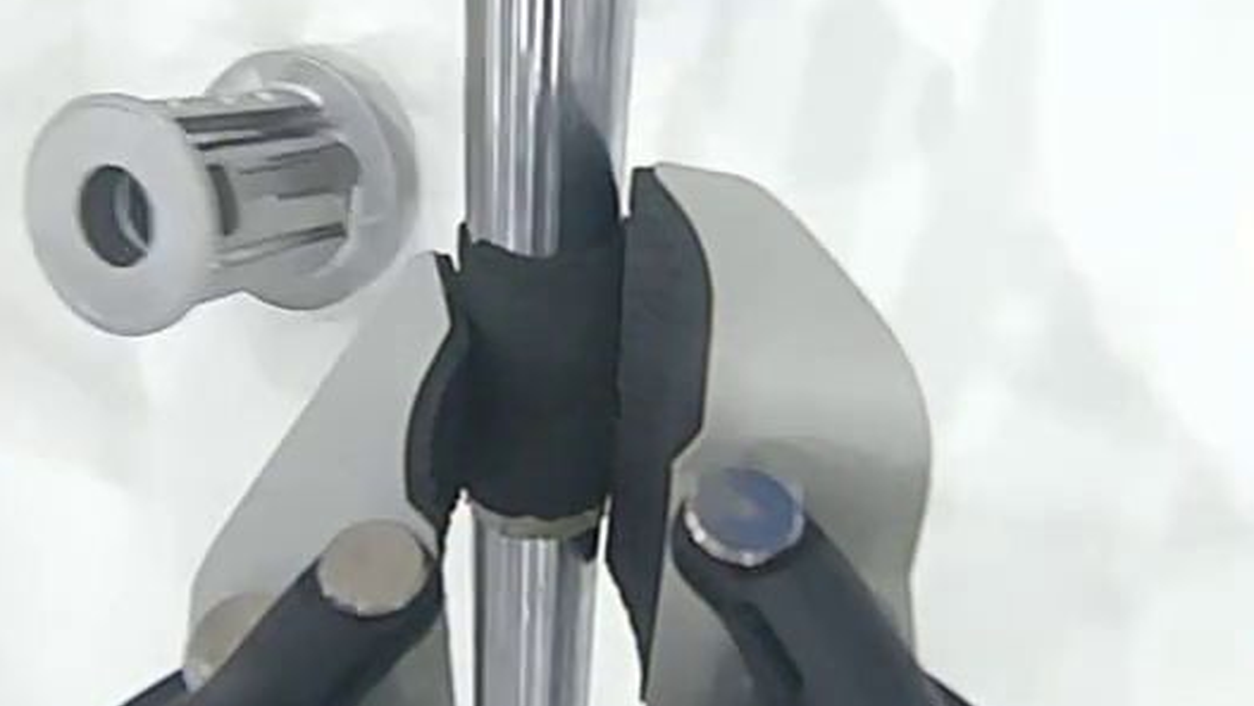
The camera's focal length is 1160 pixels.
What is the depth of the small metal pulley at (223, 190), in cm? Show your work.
Actual size ~ 7.9 cm
Edge pixels: (27, 219), (414, 163)
Size in pixels = sqrt((414 - 27)**2 + (219 - 163)**2) = 391 px
Depth = focal length * actual size / size in pixels = 1160 * 7.9 / 391 = 23.4 cm
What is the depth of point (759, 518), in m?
0.08
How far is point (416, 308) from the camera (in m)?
0.12
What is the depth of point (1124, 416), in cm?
21.0
